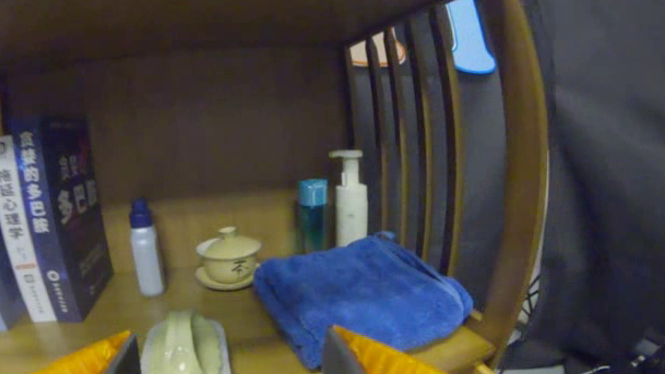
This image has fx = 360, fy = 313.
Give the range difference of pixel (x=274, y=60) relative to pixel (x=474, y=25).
-17.5 cm
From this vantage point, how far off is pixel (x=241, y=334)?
30.9 cm
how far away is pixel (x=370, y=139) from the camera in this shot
52.0 cm
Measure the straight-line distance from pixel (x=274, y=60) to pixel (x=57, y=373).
50.1 cm
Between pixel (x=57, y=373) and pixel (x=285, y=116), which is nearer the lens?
pixel (x=57, y=373)
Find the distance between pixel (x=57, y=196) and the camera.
28.5 cm
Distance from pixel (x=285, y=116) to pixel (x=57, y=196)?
33.3 cm
